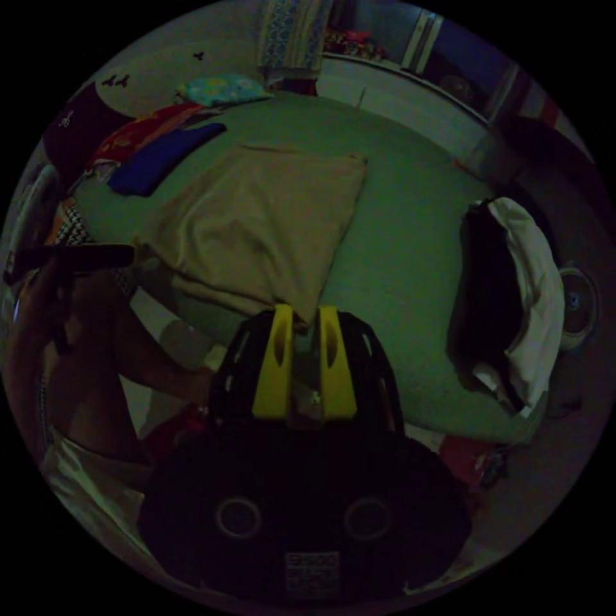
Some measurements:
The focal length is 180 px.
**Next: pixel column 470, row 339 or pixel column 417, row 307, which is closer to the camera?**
pixel column 470, row 339

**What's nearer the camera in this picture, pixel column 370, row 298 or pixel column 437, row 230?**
pixel column 370, row 298

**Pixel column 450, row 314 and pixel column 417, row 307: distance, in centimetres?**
~7.4cm

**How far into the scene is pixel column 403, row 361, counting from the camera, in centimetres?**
~25.2cm

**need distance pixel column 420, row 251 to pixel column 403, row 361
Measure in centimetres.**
~20.9cm

